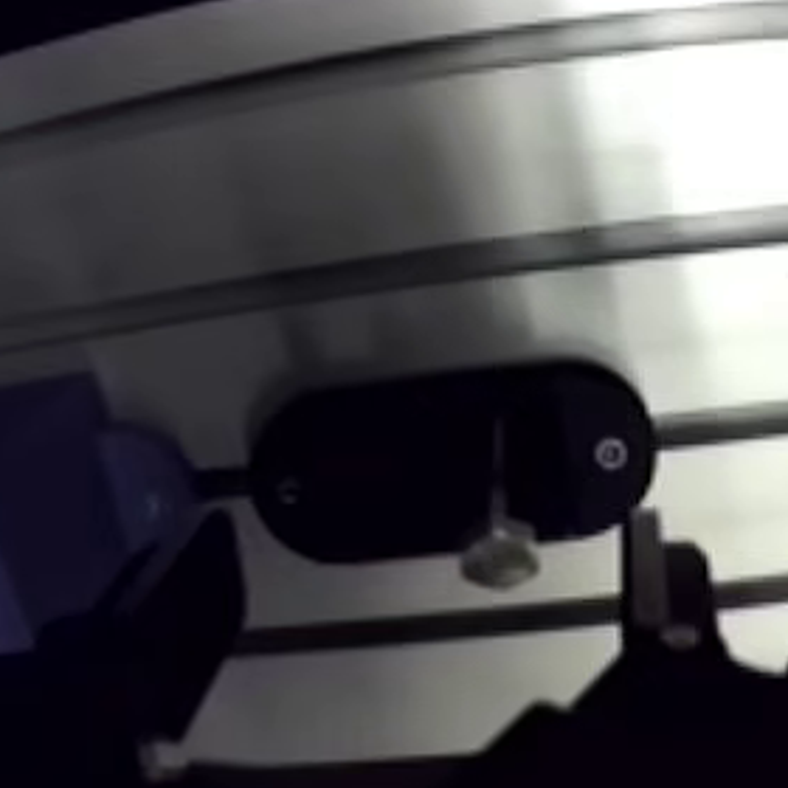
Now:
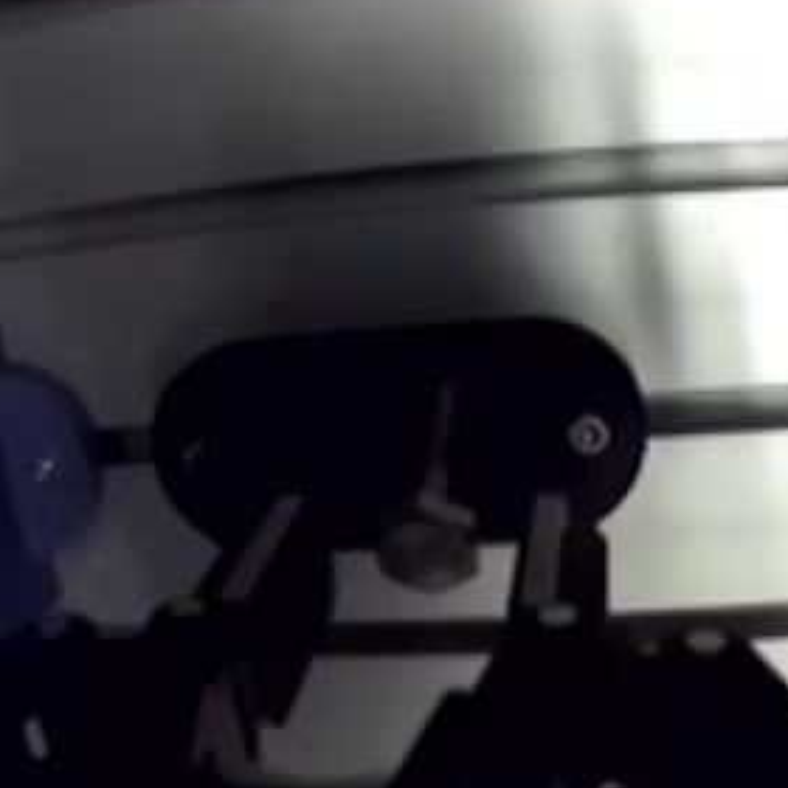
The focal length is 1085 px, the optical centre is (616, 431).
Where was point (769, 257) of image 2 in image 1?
[744, 303]
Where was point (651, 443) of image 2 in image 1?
[660, 456]
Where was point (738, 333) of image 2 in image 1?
[723, 364]
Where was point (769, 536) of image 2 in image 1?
[756, 523]
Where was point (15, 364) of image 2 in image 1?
[119, 422]
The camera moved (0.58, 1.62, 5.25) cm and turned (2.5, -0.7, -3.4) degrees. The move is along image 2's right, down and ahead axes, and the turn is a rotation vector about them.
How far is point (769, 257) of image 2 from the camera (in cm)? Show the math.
Same point in image 1: (744, 303)
Lens distortion: small
Without the rotation = (744, 303) rotated by (-2.5, 0.7, 3.4) degrees = (763, 359)
Disparity in y = 359 - 257 = 102 px
Pixels from centre = 359 - 431 = -72 px
Depth = (focal length * move down - pixels from centre * move ahead) / disparity = (1085 * 1.62 - (-72) * 5.25) / 102 = (1757.7 - (-378)) / 102 = 2135.7 / 102 = 20.9 cm
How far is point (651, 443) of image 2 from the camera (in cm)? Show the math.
Same point in image 1: (660, 456)
Lens distortion: small
Without the rotation = (660, 456) rotated by (-2.5, 0.7, 3.4) degrees = (670, 506)
Disparity in y = 506 - 443 = 63 px
Pixels from centre = 506 - 431 = 75 px
Depth = (focal length * move down - pixels from centre * move ahead) / disparity = (1085 * 1.62 - 75 * 5.25) / 63 = (1757.7 - 393.75) / 63 = 1363.95 / 63 = 21.7 cm
